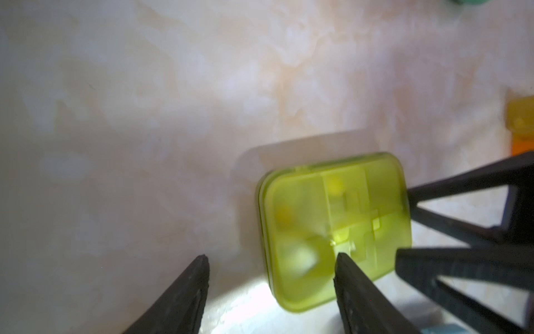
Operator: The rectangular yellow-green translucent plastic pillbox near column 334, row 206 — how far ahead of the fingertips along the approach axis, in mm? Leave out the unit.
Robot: 21
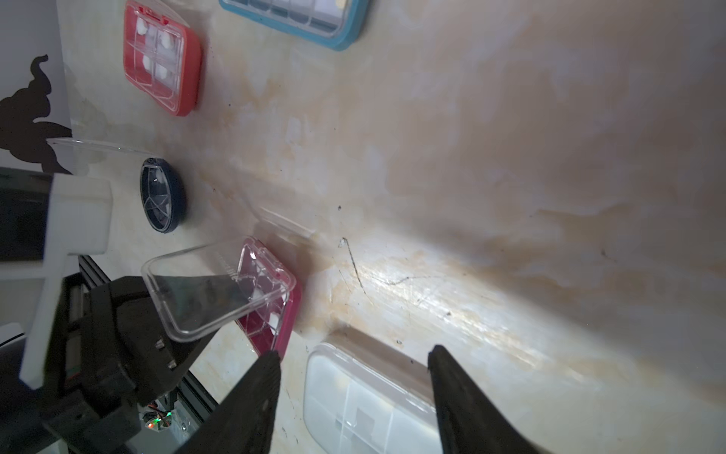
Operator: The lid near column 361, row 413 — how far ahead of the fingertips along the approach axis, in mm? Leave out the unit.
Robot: 25
